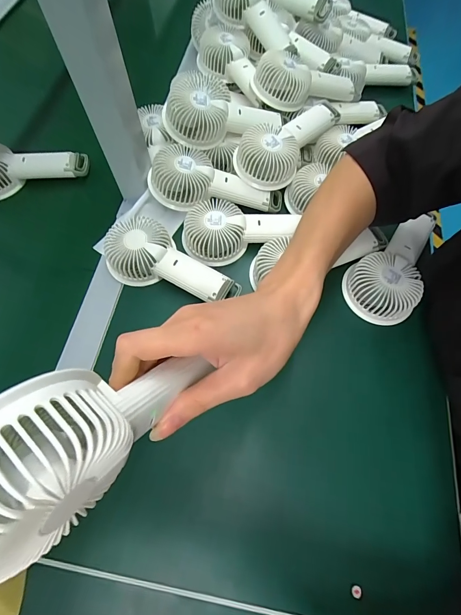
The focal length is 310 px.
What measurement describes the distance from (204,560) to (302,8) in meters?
0.751

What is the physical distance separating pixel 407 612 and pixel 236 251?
383 mm

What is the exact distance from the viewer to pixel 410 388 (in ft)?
1.239

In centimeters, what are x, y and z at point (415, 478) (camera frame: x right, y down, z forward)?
(20.0, 18.3, 35.0)

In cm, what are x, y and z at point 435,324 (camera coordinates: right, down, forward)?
(23.0, 1.8, 35.2)

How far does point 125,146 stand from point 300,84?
0.862 ft

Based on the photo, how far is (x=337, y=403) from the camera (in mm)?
403

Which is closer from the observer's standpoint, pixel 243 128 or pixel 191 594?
pixel 191 594

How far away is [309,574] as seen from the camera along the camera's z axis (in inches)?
12.32

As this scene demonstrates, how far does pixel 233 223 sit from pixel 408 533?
0.379 meters

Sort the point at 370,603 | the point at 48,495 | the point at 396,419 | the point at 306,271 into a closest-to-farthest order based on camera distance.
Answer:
the point at 48,495
the point at 306,271
the point at 370,603
the point at 396,419

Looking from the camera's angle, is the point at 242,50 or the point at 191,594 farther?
the point at 242,50

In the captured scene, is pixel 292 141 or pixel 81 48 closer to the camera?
pixel 81 48

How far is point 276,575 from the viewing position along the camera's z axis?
1.025ft

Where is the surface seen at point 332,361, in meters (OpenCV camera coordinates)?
(0.131, 0.068, 0.410)

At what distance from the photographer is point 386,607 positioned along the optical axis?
0.288 metres

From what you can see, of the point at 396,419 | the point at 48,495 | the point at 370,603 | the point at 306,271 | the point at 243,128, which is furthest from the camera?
the point at 243,128

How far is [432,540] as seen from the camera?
0.316m

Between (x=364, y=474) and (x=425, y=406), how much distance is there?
0.104 m

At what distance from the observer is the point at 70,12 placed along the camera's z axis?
0.789 ft

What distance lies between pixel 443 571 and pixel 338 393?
0.177 m

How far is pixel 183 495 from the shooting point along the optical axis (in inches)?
14.09

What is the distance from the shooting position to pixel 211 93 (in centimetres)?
41.0
